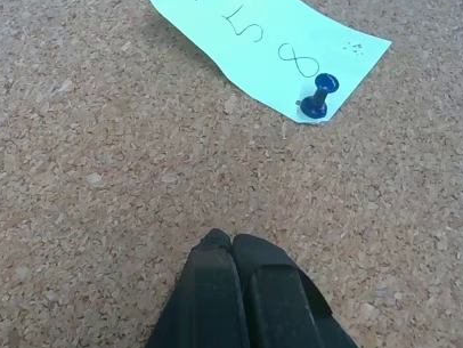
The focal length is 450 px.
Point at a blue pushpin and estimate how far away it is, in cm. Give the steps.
Pixel: (313, 105)
Edges: (308, 117), (330, 74)
Size in pixels = sqrt((330 - 308)**2 + (117 - 74)**2) = 48 px
Actual size ~ 1.3 cm
Depth = focal length * actual size / size in pixels = 450 * 1.3 / 48 = 12.2 cm
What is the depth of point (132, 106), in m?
0.130
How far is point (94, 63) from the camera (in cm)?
14.0
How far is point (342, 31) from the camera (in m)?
0.155
